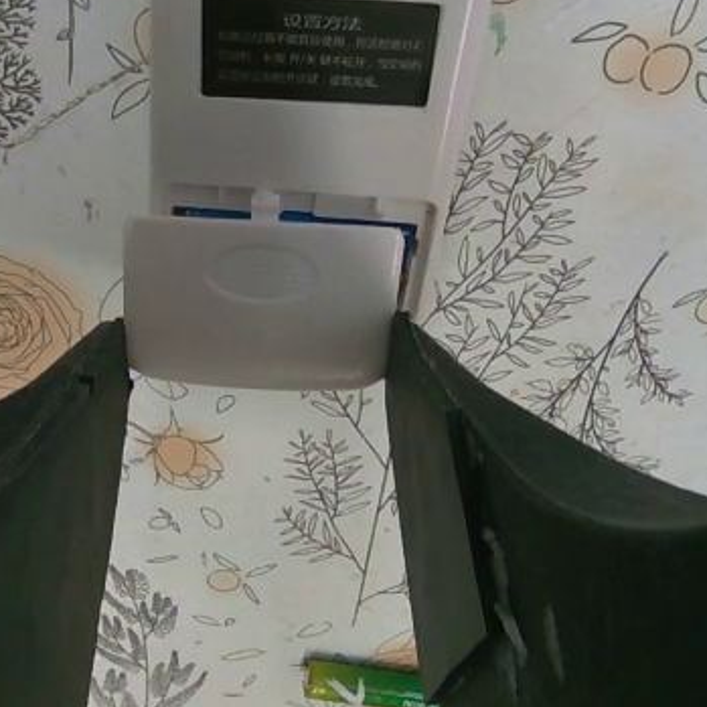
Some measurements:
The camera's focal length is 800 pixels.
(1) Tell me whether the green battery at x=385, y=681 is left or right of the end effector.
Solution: Right, judging by the image.
